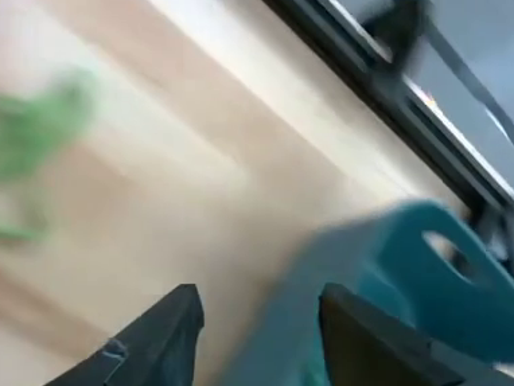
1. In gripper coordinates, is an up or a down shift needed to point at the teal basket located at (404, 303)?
In the gripper frame, pointing straight at the teal basket located at (404, 303) requires the gripper to move down.
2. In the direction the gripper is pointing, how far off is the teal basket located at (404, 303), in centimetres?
The along-axis distance from the fingertips to the teal basket located at (404, 303) works out to 17.6 cm.
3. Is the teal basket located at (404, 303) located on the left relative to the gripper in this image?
No
